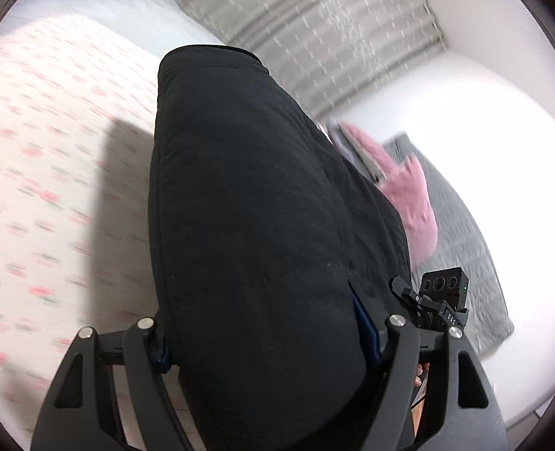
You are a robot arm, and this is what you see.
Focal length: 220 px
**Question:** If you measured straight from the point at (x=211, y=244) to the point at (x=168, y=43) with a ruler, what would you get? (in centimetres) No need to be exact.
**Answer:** Looks like 74cm.

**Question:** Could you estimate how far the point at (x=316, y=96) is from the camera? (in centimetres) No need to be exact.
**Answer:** 224cm from the camera.

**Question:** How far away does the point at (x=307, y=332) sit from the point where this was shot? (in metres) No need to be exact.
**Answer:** About 0.07m.

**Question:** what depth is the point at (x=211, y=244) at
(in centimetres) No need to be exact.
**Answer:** Roughly 8cm.

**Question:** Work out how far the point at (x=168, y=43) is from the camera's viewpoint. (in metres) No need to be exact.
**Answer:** Close to 0.45m.

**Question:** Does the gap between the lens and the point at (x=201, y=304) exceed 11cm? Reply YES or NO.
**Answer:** NO

